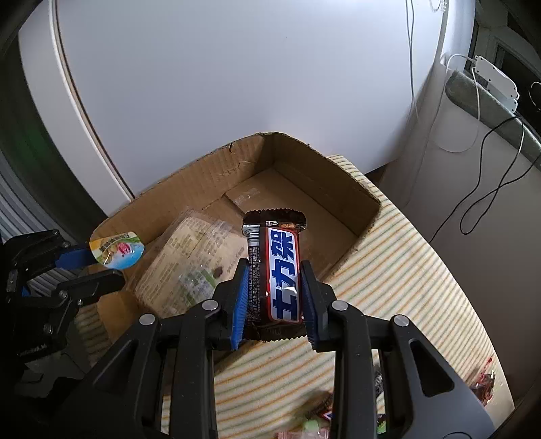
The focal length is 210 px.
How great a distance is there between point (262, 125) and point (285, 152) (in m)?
0.04

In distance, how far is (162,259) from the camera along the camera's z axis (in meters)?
0.16

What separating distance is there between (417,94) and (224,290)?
0.53 m

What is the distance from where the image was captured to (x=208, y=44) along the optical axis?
136mm

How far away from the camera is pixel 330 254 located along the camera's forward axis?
208 mm

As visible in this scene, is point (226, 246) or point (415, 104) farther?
point (415, 104)

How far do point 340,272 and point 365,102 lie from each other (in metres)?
0.28

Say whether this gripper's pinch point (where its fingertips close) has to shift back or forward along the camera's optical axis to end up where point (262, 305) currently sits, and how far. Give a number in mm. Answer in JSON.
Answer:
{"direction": "back", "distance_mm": 32}

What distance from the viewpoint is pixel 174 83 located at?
0.490ft

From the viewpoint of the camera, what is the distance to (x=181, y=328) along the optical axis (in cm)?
6.2

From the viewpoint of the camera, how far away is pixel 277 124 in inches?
9.84

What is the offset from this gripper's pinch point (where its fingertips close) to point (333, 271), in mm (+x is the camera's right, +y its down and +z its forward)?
(43, 6, 10)

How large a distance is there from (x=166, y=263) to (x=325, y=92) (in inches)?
10.98

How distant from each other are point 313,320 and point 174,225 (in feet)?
0.57

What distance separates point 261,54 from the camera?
16.8 centimetres

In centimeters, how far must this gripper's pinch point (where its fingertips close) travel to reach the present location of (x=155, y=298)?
10.5

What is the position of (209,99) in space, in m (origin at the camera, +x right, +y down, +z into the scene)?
(-0.062, -0.114, 0.182)

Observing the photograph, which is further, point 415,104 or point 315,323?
point 415,104

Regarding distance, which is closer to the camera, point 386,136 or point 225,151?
point 225,151

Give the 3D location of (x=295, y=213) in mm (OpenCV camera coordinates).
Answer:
(15, 1, 131)

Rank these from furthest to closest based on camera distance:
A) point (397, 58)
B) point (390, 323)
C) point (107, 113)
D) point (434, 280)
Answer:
point (397, 58), point (434, 280), point (107, 113), point (390, 323)

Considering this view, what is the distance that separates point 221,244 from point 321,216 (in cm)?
12.1

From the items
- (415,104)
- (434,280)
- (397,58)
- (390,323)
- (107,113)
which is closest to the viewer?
(390,323)

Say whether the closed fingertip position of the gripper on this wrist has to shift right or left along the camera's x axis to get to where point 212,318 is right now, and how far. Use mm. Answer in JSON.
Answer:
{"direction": "left", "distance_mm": 24}

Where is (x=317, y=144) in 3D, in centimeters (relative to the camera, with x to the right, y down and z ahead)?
(7.3, -10.9, 31.6)

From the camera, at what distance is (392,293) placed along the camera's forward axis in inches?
7.15

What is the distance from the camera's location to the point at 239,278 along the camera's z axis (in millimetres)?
96
